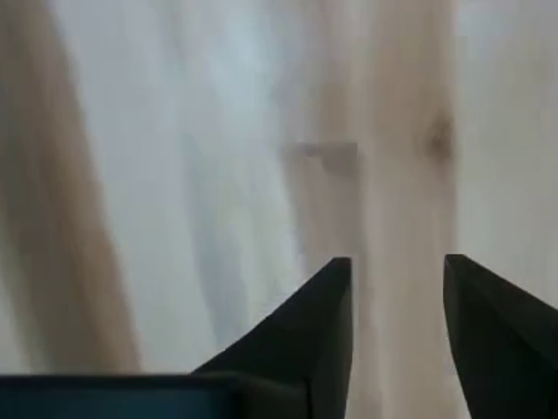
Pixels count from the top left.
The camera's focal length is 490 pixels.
What is the depth value of the spot at (530,325)?
A: 6.7 cm
B: 11.2 cm
Answer: A
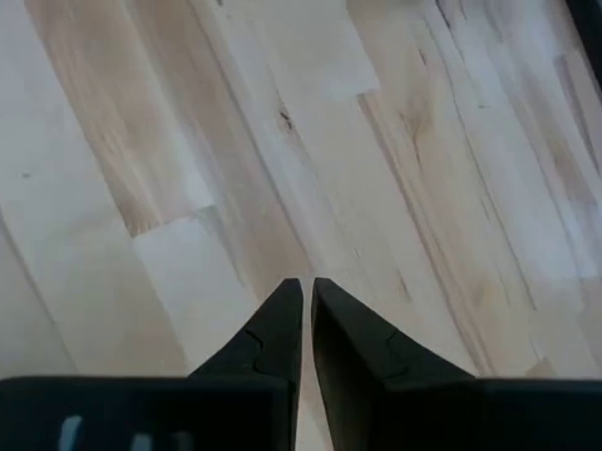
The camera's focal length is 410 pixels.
What is the depth value of the spot at (571,168)?
A: 18.8 cm
B: 33.9 cm
Answer: B
